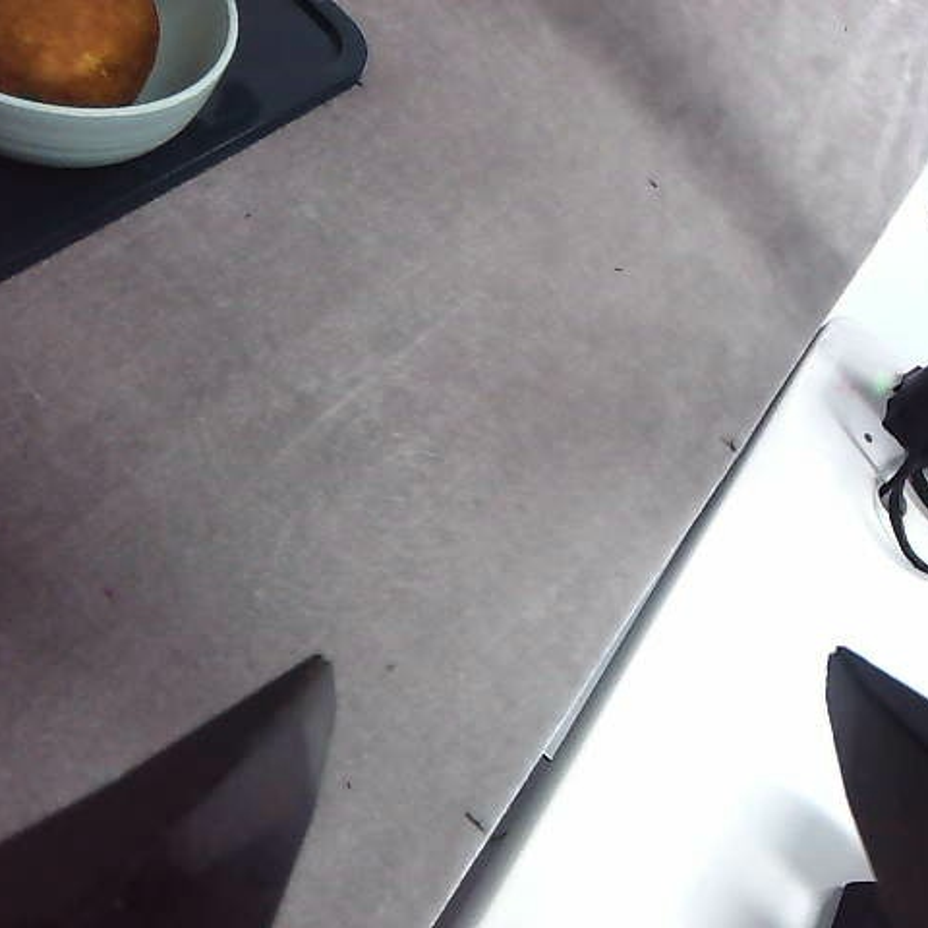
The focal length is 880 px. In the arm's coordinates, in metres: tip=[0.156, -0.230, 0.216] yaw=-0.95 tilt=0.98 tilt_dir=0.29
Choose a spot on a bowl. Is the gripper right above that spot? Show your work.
Bowl: at (126, 124)
Spot straight below the gripper: (315, 856)
Error right in the picture ≈ -0.106 m
Error up in the picture ≈ 0.213 m
Picture right, in the arm's axes = (cos(yaw), sin(yaw)) = (cos(-0.95), sin(-0.95)) = (0.582, -0.813)
Picture up, in the arm's axes = (-sin(yaw), cos(yaw)) = (0.813, 0.582)
Move = error right × picture right + error up × picture up = -0.106 × (0.582, -0.813) + 0.213 × (0.813, 0.582) = (0.111, 0.210) m
New position = tip + move = (0.156, -0.230) + (0.111, 0.210) = (0.267, -0.020) m
Distance to move = √(0.111² + 0.210²) = 0.238 m
Lined up (within 0.02 m)? 0.238 ≥ 0.02, so no
